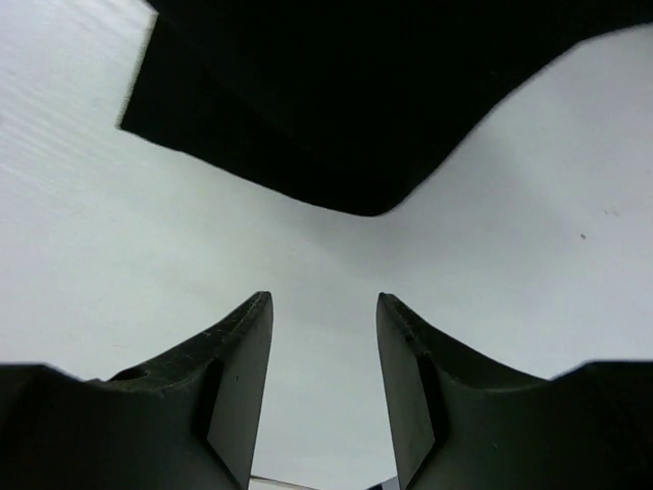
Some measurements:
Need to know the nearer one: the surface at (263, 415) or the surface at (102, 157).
The surface at (102, 157).
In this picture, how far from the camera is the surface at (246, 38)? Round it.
0.12 m.
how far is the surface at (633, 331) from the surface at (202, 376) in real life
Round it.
0.30 m.
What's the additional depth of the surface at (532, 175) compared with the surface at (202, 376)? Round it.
0.10 m.
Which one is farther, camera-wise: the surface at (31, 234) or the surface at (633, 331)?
The surface at (633, 331).
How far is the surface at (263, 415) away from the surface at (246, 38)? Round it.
0.26 m.
